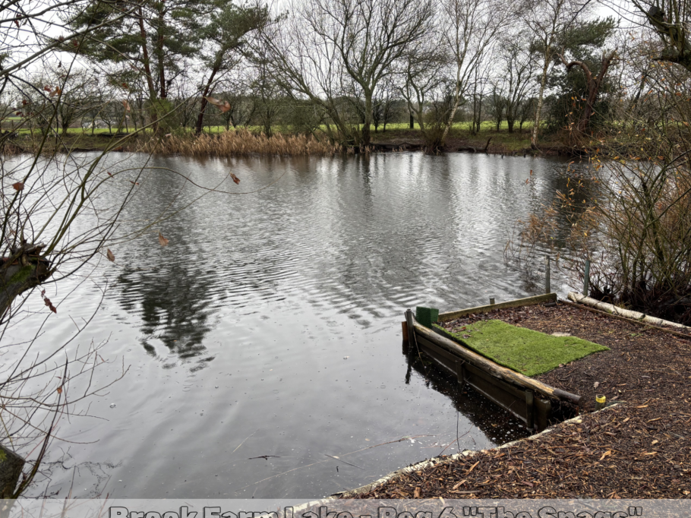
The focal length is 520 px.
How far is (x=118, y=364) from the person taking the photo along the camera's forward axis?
684 cm

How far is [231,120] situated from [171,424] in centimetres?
4088

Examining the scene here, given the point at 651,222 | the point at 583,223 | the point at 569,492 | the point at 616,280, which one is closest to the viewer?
the point at 569,492

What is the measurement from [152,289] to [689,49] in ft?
28.2

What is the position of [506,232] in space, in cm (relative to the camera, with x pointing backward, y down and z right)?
(-1342, -70, 416)

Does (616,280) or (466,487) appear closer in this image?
(466,487)

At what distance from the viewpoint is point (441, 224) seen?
14.5 metres

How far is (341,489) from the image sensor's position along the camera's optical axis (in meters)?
4.64

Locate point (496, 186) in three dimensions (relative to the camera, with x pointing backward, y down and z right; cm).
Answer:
(-2052, -287, 595)

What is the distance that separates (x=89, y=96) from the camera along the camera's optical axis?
356 centimetres

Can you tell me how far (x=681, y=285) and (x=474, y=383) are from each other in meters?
3.25

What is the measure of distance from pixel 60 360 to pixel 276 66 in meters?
26.3

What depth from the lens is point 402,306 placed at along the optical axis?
8797 mm

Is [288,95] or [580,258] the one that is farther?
[288,95]

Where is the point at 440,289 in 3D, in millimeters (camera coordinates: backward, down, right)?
(-9411, 550, 1702)

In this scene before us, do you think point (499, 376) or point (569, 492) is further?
point (499, 376)

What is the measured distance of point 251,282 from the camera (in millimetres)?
9949

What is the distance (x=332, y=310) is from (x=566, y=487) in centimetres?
553

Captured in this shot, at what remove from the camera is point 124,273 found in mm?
10340

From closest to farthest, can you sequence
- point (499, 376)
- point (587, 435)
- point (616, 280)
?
point (587, 435) → point (499, 376) → point (616, 280)

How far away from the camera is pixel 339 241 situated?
12.8m

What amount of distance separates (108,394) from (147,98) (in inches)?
162

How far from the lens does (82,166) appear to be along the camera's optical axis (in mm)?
3456
